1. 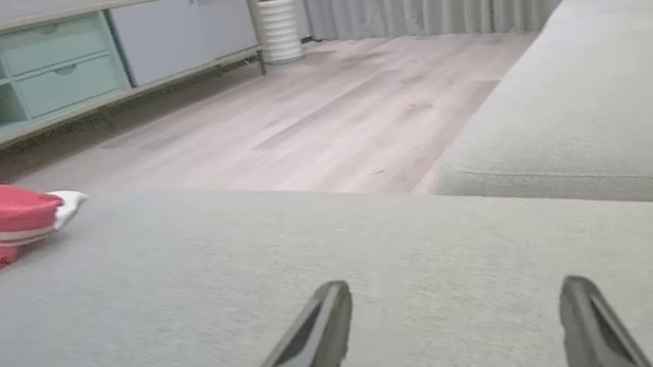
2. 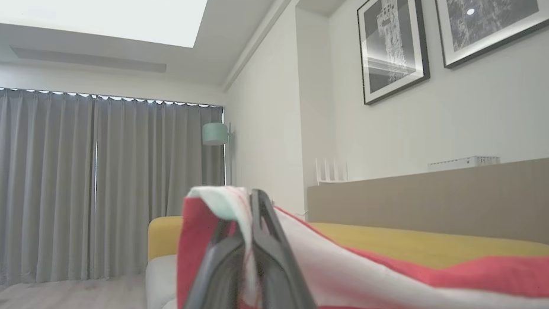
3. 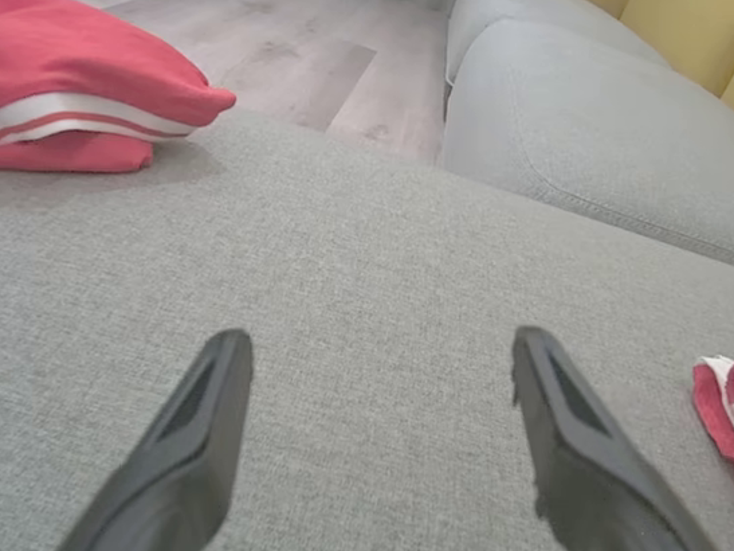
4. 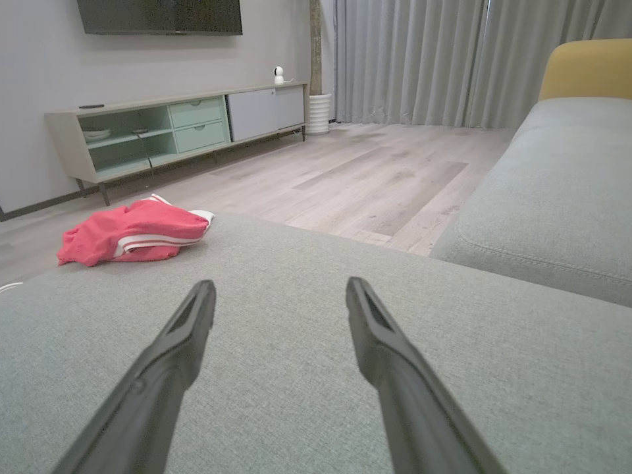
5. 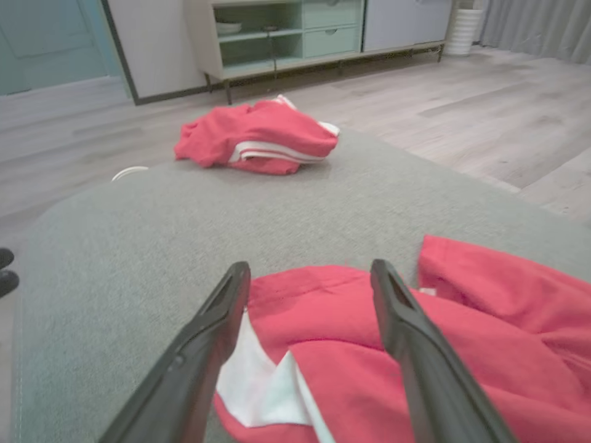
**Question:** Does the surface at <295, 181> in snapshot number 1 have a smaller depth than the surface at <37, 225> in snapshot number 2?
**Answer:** yes

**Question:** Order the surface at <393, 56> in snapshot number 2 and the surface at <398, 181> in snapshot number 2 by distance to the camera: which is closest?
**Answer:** the surface at <398, 181> in snapshot number 2

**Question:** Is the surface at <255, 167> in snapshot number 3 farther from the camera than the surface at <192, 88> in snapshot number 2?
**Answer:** no

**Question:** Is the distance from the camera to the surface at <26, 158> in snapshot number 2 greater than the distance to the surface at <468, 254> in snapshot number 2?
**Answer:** yes

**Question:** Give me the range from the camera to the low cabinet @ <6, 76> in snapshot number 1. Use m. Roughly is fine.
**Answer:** 2.1 m

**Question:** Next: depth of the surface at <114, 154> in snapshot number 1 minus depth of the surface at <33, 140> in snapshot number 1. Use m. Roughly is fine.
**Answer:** -0.4 m

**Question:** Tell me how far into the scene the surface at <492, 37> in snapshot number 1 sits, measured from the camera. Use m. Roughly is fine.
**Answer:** 3.4 m

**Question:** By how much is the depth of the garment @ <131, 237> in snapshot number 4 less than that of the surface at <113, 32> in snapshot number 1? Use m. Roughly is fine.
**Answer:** 2.1 m

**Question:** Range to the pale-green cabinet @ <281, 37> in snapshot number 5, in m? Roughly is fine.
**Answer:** 1.9 m

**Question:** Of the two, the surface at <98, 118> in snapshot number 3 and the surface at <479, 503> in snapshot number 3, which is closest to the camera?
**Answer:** the surface at <479, 503> in snapshot number 3

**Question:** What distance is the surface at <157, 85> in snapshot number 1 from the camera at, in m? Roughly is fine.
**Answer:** 2.6 m

